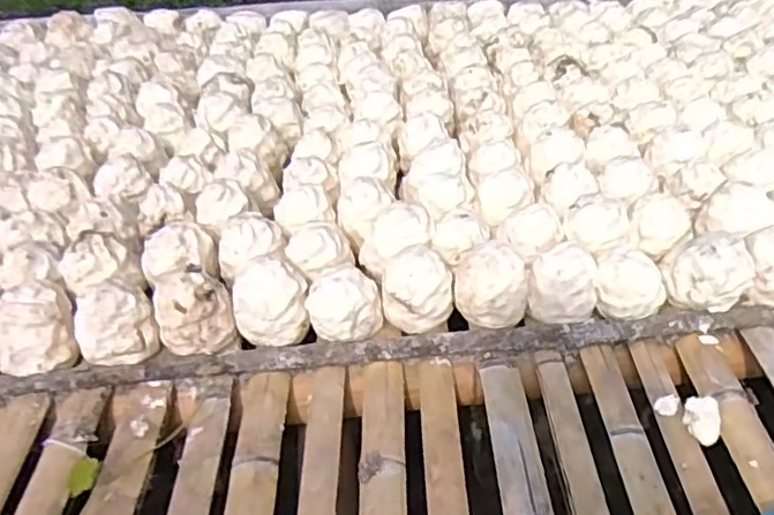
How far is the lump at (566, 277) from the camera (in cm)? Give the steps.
Opposite edges: (562, 242), (562, 323)
Real size: about 9.6 cm
Size in pixels = 323 - 242 = 81 px
Focal length: about 700 px
Depth = focal length * real size / size in pixels = 700 * 9.6 / 81 = 83.0 cm
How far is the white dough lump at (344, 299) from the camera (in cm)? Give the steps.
Opposite edges: (304, 303), (381, 303)
Real size: about 8.8 cm
Size in pixels = 381 - 304 = 77 px
Depth = focal length * real size / size in pixels = 700 * 8.8 / 77 = 80.0 cm
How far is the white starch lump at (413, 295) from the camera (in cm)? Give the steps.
Opposite edges: (416, 244), (416, 334)
Real size: about 10.5 cm
Size in pixels = 334 - 244 = 90 px
Depth = focal length * real size / size in pixels = 700 * 10.5 / 90 = 81.7 cm
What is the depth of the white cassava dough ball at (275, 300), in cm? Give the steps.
Opposite edges: (270, 254), (270, 346)
Real size: about 10.6 cm
Size in pixels = 346 - 254 = 92 px
Depth = focal length * real size / size in pixels = 700 * 10.6 / 92 = 80.7 cm
